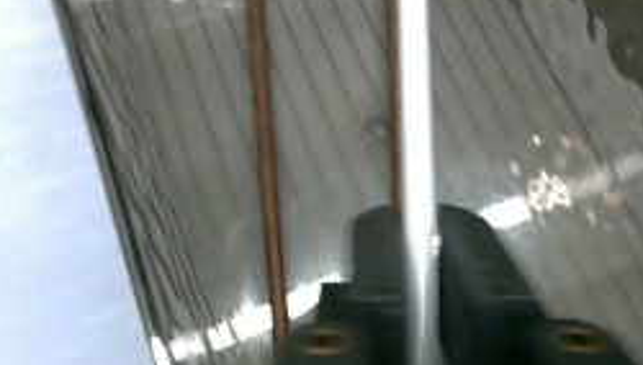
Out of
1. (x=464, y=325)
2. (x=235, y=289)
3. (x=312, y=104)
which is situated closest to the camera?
(x=464, y=325)

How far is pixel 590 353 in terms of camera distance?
6.4 cm

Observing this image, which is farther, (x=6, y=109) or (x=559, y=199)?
(x=6, y=109)

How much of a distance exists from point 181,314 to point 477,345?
0.08 m

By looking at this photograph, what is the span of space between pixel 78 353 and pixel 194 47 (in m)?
0.12

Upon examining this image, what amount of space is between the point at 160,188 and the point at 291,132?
55mm

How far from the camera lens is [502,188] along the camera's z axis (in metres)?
0.19

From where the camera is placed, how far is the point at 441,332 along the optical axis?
9.2 centimetres

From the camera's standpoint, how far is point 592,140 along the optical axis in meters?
0.20

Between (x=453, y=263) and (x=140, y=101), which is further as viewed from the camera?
(x=140, y=101)

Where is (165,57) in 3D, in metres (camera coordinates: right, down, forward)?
(-0.058, -0.046, 0.216)

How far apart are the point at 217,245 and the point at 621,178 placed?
0.14 metres

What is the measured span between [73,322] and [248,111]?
0.300ft

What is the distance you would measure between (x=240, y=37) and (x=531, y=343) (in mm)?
178

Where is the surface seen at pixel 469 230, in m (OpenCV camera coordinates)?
(0.026, 0.008, 0.095)

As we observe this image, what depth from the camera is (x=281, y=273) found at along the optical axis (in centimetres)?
18.3

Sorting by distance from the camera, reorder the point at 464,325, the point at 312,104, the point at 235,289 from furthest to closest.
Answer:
1. the point at 312,104
2. the point at 235,289
3. the point at 464,325

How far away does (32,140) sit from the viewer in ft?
0.68

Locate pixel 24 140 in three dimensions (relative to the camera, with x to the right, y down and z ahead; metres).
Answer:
(-0.105, -0.015, 0.208)

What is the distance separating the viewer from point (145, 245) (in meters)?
0.12

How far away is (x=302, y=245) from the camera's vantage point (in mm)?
187

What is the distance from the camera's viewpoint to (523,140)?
0.659 feet

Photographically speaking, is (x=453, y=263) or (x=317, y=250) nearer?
(x=453, y=263)
